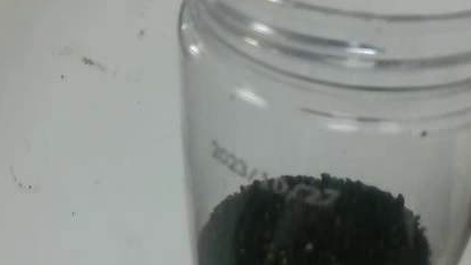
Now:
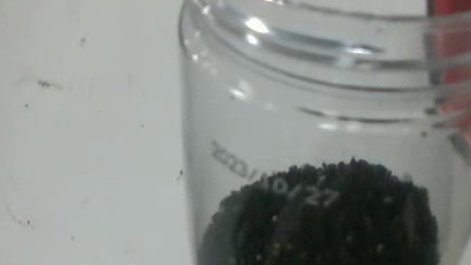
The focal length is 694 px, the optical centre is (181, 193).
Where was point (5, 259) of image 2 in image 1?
out of view
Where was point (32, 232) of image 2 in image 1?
[31, 197]
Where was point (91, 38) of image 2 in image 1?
[150, 33]
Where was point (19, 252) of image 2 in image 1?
[9, 214]
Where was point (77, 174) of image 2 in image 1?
[96, 155]
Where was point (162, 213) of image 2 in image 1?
[176, 215]
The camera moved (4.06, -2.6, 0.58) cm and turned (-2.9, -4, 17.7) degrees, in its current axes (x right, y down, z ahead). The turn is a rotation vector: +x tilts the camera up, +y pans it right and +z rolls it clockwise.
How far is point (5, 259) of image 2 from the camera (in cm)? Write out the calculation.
Same point in image 1: out of view, so can't triangulate
Estimated depth: about 60.5 cm
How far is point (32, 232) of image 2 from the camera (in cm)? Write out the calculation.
Same point in image 1: (31, 197)
Lens distortion: small
Without the rotation = (31, 197) rotated by (2.9, 4, -17.7) degrees = (83, 200)
Shift in x = 83 - 32 = 51 px
Pixels from centre = 83 - 181 = -98 px
Depth = (focal length * move right - pixels from centre * move ahead) / shift = (694 * 4.06 - (-98) * 0.58) / 51 = (2817.64 - (-56.84)) / 51 = 2874.48 / 51 = 56.4 cm
